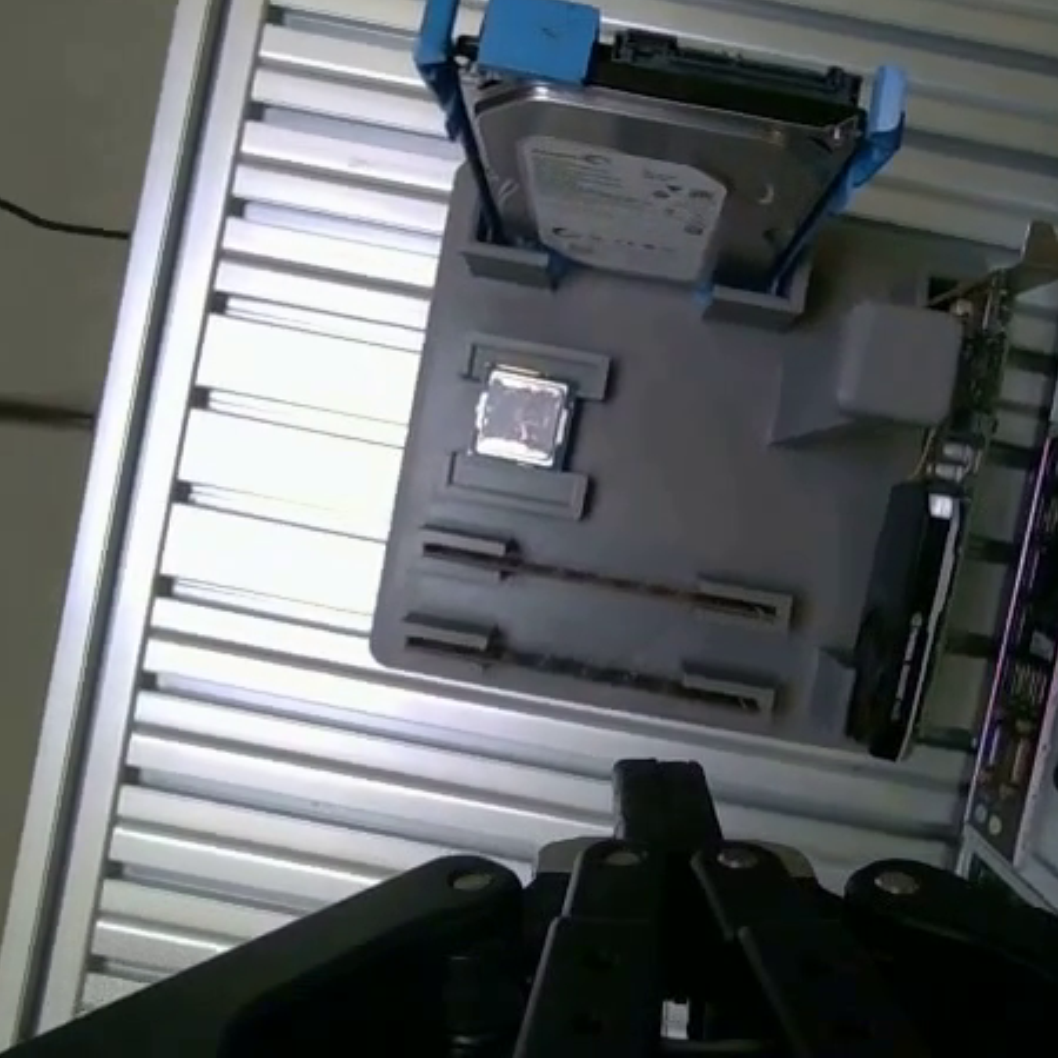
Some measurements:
(1) Give your best guess for how wide the processor chip near <523, 405> is.
Solution: Looks like 3.4 cm.
(2) Estimate how far from the lens the processor chip near <523, 405> is.
Solution: 35.8 cm from the camera.
